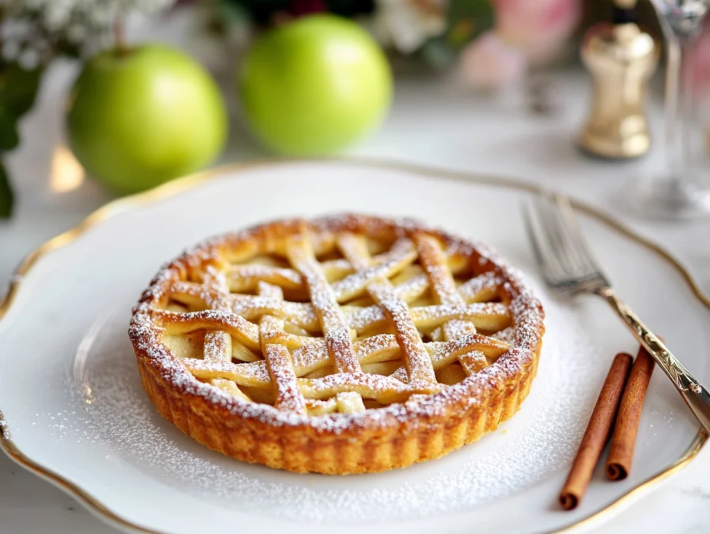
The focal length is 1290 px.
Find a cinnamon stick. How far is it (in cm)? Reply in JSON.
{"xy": [596, 433], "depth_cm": 43.9}
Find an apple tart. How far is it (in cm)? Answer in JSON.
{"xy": [336, 343], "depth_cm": 46.2}
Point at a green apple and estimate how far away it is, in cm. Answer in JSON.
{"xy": [145, 117], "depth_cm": 60.0}
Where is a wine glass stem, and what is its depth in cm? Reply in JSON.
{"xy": [678, 108], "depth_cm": 60.0}
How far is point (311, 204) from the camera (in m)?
0.593
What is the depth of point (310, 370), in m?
0.459
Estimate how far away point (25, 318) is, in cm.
51.0
